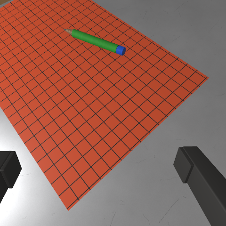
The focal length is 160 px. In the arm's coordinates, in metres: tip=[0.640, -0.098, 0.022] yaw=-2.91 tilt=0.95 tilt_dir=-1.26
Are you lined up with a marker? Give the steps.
Marker: pixel (97, 41)
Where the gripper would land if it went straight down: (105, 166)
Gap right in the image: about -0.004 m
Gap up in the image: about 0.161 m
Image right, in the arm's axes = (cos(yaw), sin(yaw)) = (cos(-2.91), sin(-2.91)) = (-0.973, -0.230)
Image up, in the arm's axes = (-sin(yaw), cos(yaw)) = (0.230, -0.973)
Move = gap right * image right + gap up * image up = -0.004 * (-0.973, -0.230) + 0.161 * (0.230, -0.973) = (0.041, -0.156) m
New position = tip + move = (0.640, -0.098) + (0.041, -0.156) = (0.681, -0.254) m
Length of the move = sqrt(0.041^2 + (-0.156)^2) = 0.161 m
Lined up (within 0.02 m)? 0.161 >= 0.02, so no
